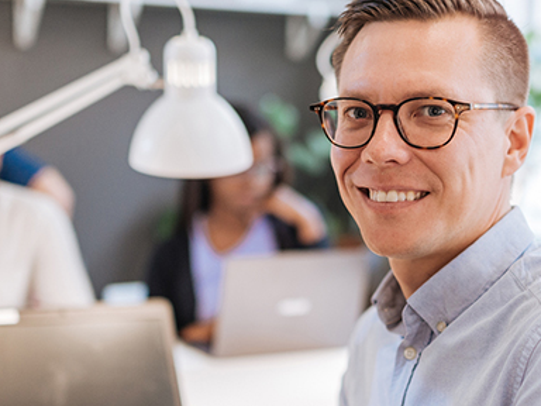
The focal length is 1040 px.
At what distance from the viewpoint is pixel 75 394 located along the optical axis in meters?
1.73

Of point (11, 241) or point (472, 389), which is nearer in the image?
point (472, 389)

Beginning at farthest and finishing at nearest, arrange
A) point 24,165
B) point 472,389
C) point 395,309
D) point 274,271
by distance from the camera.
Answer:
point 24,165
point 274,271
point 395,309
point 472,389

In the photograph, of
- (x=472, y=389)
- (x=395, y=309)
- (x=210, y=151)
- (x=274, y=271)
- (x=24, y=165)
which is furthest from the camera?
(x=24, y=165)

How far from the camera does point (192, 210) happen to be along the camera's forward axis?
3.39 meters

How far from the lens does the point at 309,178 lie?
4816 mm

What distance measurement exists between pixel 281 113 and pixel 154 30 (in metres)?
0.65

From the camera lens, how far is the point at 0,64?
4.29 m

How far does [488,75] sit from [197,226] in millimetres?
2372

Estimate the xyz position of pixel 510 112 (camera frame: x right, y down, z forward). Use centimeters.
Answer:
(25, -10, 109)

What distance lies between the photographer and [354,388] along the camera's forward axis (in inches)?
52.7

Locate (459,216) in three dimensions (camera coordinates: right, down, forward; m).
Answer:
(0.20, 0.01, 1.06)

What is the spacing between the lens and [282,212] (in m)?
3.69

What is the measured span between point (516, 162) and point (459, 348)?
0.73ft

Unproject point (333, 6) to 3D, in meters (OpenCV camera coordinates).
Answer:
(0.27, -0.84, 4.54)

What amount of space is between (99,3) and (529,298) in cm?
365

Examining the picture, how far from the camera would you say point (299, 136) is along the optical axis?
482cm

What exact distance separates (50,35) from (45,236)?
5.68 ft

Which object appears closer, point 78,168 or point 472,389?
point 472,389

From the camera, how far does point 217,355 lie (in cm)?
250

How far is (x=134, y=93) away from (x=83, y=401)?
2.91 m

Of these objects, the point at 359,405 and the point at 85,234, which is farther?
the point at 85,234

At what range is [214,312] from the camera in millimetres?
3382
